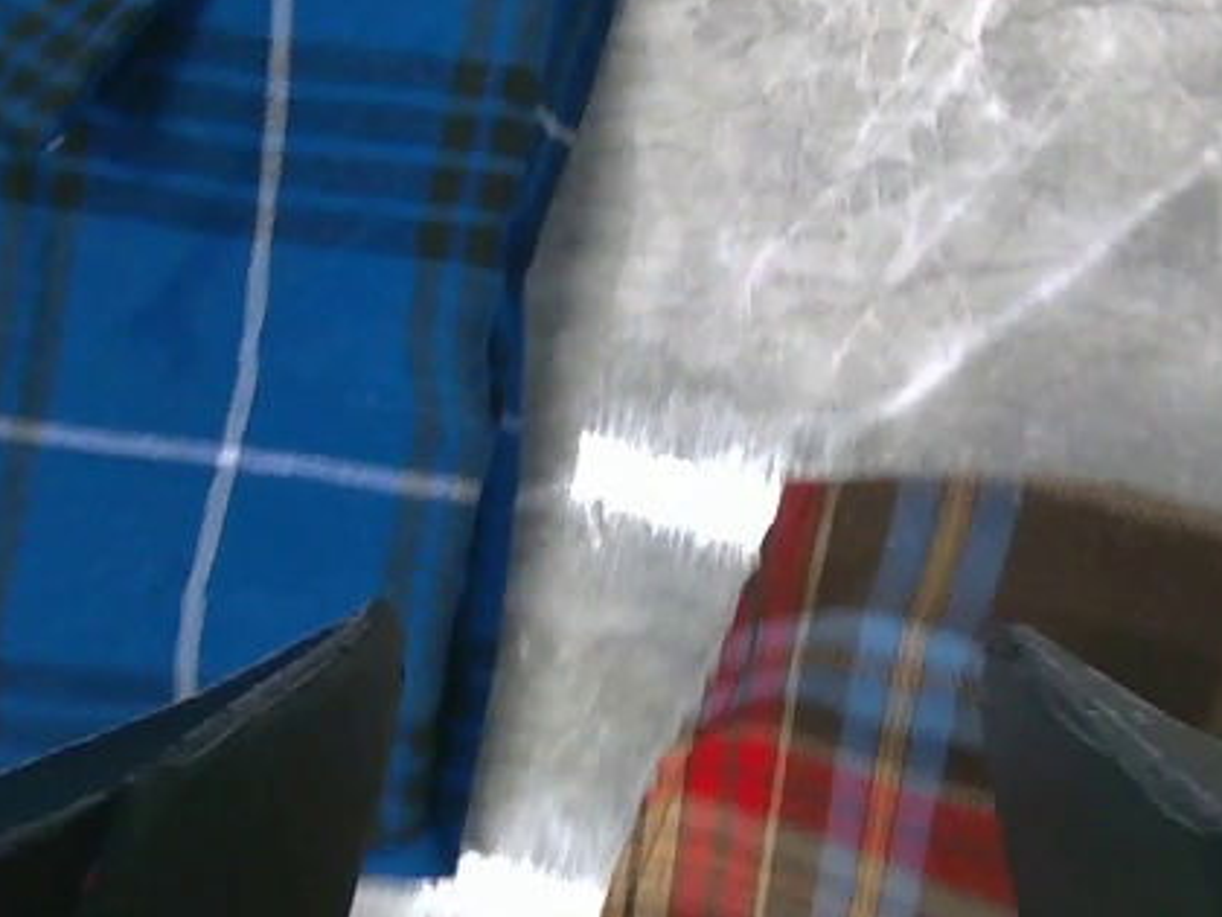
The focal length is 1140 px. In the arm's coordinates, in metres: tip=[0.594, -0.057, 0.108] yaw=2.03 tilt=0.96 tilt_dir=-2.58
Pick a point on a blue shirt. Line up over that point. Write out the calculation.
Blue shirt: pixel (199, 94)
Going straight down, the gripper lands at: (757, 627)
Error right in the picture ≈ -0.105 m
Error up in the picture ≈ 0.100 m
Picture right, in the arm's axes = (cos(yaw), sin(yaw)) = (cos(2.03), sin(2.03)) = (-0.443, 0.896)
Picture up, in the arm's axes = (-sin(yaw), cos(yaw)) = (-0.896, -0.443)
Move = error right × picture right + error up × picture up = -0.105 × (-0.443, 0.896) + 0.100 × (-0.896, -0.443) = (-0.043, -0.138) m
Target = tip + move = (0.594, -0.057) + (-0.043, -0.138) = (0.551, -0.195) m
Length of the move = √((-0.043)² + (-0.138)²) = 0.145 m
Already lined up (within 0.02 m)? 0.145 ≥ 0.02, so no
